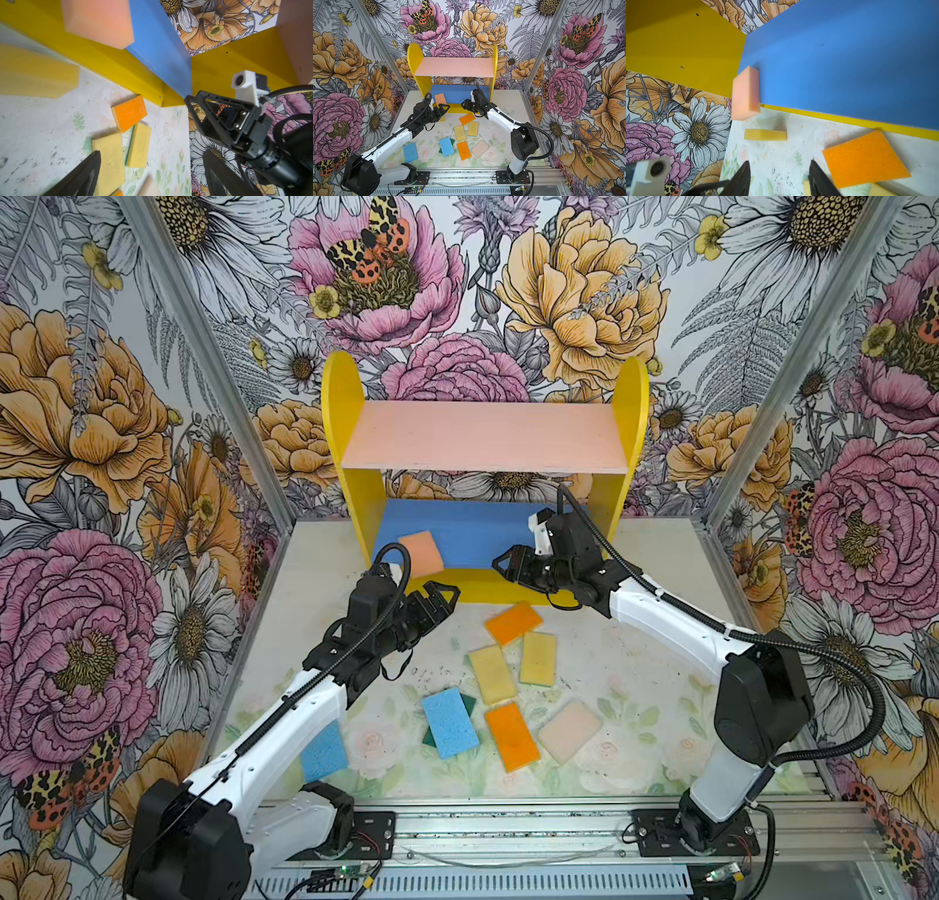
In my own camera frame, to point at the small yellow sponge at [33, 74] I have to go up.
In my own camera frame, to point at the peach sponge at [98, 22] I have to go up.
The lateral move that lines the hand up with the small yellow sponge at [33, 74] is 5 inches left.
